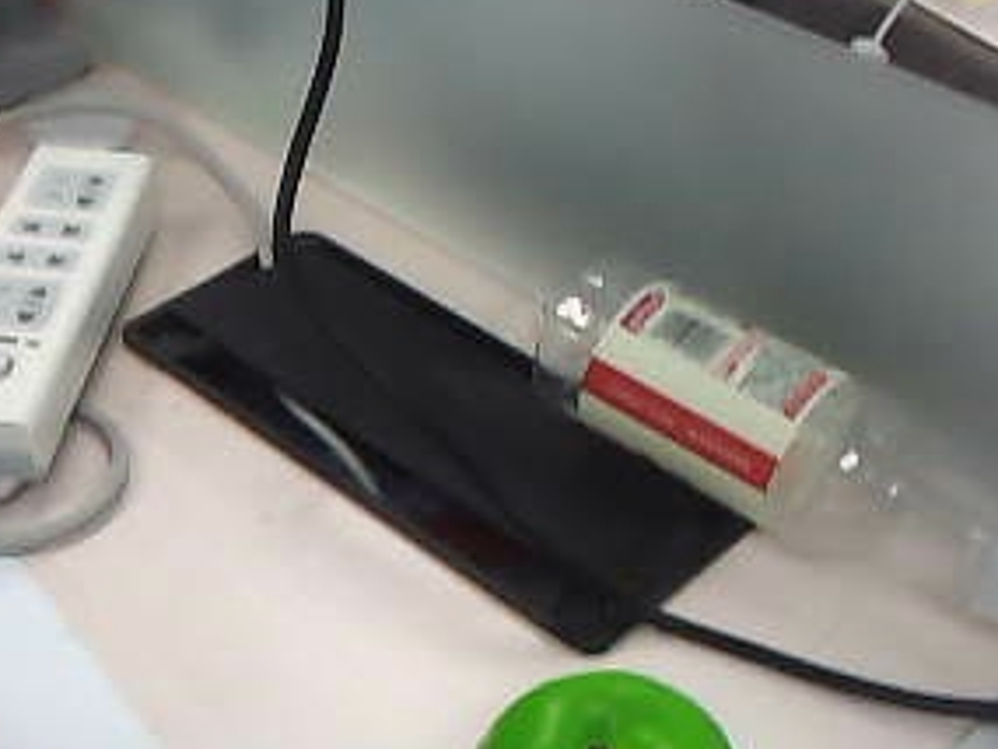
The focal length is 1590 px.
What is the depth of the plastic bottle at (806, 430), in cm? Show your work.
Physical size ≈ 6.1 cm
Endpoints: (753, 519), (842, 373)
Apparent size = √((842 - 753)² + (519 - 373)²) = 171 px
Distance = focal length × physical size / apparent size = 1590 × 6.1 / 171 = 56.7 cm
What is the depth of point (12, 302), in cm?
63.2
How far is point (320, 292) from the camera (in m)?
0.69
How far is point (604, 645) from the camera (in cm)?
56.2
